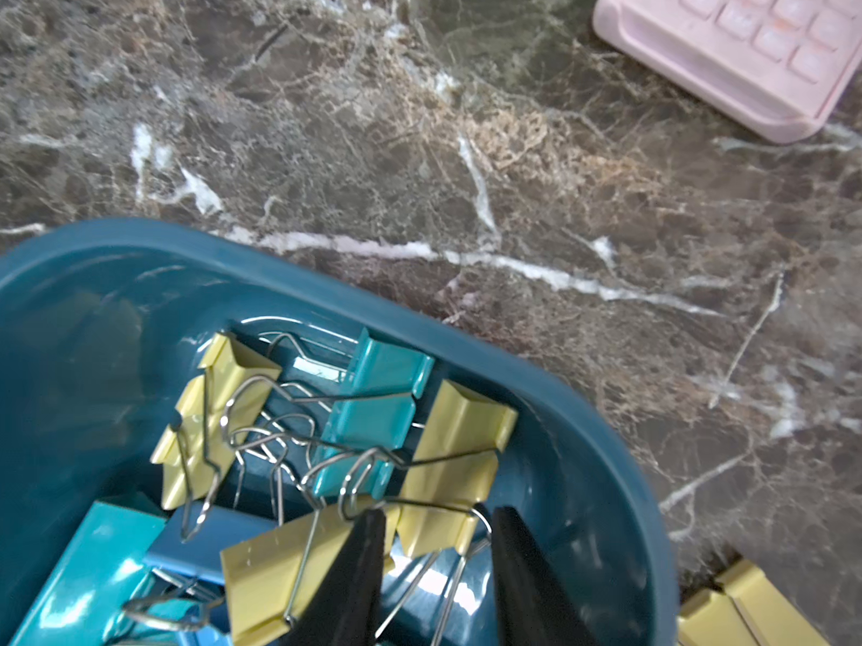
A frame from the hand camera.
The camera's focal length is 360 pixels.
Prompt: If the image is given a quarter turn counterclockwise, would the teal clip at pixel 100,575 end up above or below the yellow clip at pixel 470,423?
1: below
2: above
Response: 1

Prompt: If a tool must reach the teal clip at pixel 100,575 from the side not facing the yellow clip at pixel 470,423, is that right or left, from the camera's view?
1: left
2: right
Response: 1

